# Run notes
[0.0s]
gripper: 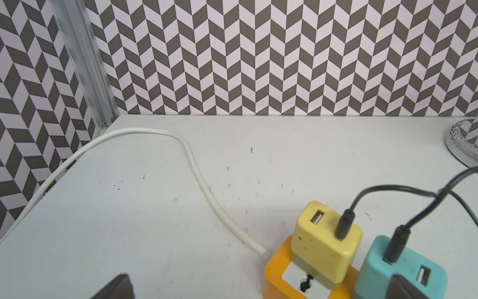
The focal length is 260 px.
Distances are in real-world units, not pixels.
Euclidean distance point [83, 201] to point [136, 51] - 10.6 in.
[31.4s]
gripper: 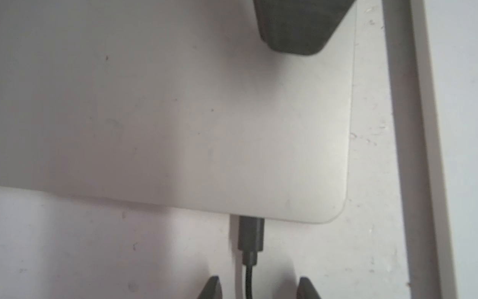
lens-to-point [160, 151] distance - 4.1 in.
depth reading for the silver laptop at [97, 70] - 4.3 in.
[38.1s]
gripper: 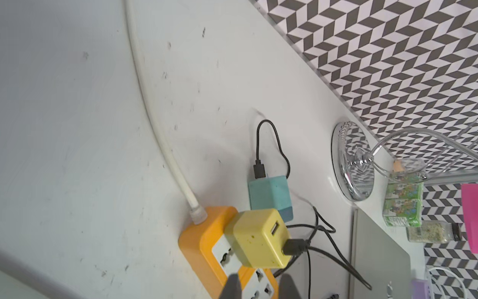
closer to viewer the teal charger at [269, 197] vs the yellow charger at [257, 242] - The yellow charger.
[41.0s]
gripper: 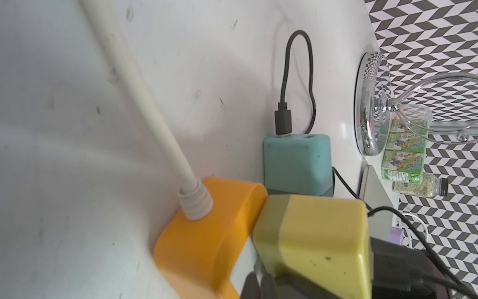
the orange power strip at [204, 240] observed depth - 4.2 in.
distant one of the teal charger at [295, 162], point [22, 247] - The teal charger at [295, 162].
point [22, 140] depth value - 3.0 in.
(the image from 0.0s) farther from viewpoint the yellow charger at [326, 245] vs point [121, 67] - Point [121, 67].
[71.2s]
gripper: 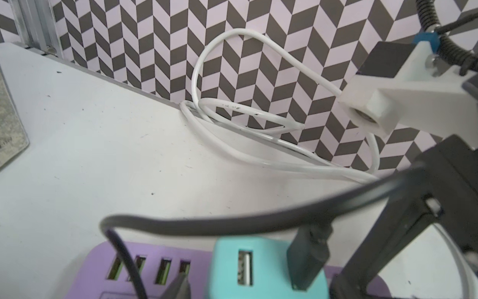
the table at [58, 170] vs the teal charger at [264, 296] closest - The teal charger.
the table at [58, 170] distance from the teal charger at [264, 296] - 7.7 in.
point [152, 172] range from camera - 8.7 in.
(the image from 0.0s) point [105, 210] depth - 11.6 in.
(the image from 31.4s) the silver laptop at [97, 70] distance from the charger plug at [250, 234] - 3.6 in.
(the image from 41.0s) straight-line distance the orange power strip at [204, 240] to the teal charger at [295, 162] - 3.4 in.
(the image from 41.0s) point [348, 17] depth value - 12.4 in.
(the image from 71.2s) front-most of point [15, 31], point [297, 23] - Point [297, 23].
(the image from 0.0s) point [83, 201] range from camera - 12.2 in.
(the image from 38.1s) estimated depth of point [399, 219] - 22.0 in.
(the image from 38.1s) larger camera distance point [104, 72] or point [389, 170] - Point [389, 170].
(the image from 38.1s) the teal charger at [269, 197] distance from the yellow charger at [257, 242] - 3.3 in.
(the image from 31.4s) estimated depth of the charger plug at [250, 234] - 3.9 in.
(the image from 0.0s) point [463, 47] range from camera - 16.6 in.
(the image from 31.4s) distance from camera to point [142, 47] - 4.2 in.
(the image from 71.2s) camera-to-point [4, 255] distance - 6.0 in.
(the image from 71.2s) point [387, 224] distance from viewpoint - 4.7 in.
